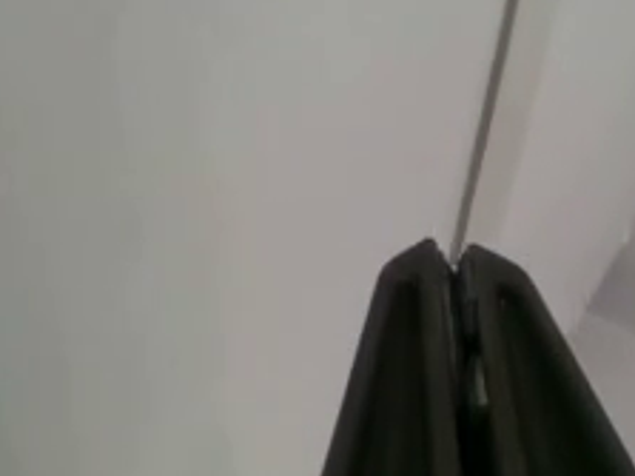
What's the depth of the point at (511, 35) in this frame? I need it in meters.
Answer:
around 0.397 m
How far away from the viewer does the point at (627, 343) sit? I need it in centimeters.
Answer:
around 110.5 cm
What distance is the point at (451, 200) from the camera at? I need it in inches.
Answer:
around 17.0 in
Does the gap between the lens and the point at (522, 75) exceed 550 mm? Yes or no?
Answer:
no
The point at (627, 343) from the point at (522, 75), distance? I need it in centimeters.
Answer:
around 77.7 cm
